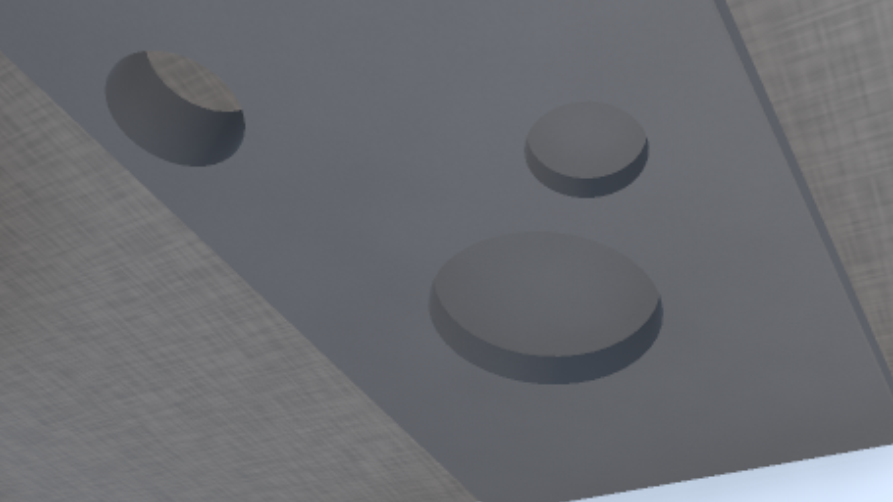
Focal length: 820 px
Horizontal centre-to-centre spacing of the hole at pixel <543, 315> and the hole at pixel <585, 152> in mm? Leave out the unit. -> 42
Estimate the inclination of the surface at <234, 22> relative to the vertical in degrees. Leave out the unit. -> 90
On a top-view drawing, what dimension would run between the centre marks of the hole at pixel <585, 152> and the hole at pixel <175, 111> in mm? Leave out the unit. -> 70
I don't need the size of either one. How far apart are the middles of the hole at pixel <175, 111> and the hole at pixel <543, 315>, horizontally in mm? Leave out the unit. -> 80
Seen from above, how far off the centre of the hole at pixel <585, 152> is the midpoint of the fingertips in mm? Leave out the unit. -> 20
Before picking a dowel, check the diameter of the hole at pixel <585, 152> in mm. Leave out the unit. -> 20
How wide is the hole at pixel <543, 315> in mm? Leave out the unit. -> 47
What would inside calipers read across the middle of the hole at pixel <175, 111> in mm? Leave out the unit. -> 24
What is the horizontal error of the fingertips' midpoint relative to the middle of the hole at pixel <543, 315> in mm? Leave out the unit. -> 34
